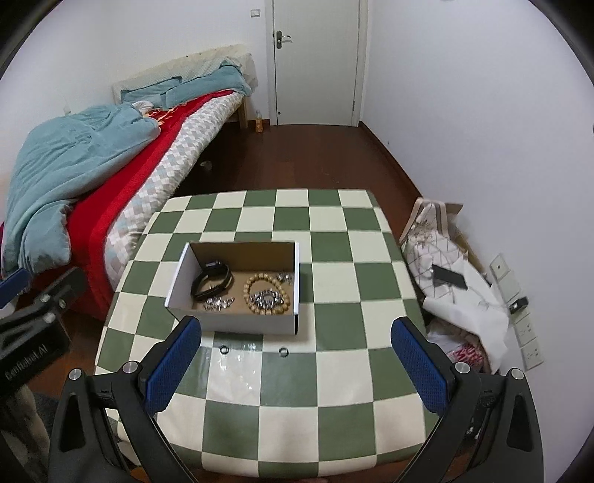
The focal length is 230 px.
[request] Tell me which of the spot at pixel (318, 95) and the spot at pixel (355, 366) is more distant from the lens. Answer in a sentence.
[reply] Depth comparison of the spot at pixel (318, 95) and the spot at pixel (355, 366): the farther is the spot at pixel (318, 95).
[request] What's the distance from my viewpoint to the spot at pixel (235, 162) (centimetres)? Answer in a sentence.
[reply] The camera is separated from the spot at pixel (235, 162) by 159.3 centimeters.
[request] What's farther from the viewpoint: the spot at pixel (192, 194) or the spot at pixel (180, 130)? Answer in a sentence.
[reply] Looking at the spot at pixel (192, 194) and the spot at pixel (180, 130), the one further back is the spot at pixel (192, 194).
